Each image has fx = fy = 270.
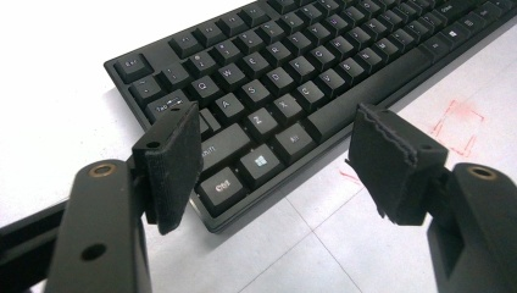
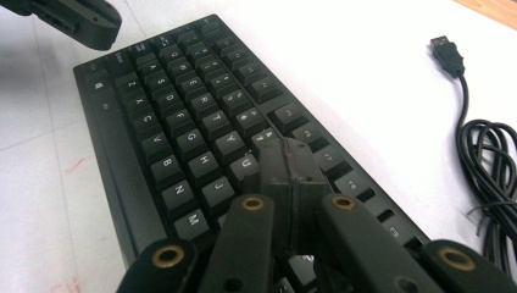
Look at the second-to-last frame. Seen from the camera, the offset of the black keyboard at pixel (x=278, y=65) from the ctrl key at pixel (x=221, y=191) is 3.2cm to the right, 7.5cm up and 4.4cm forward.
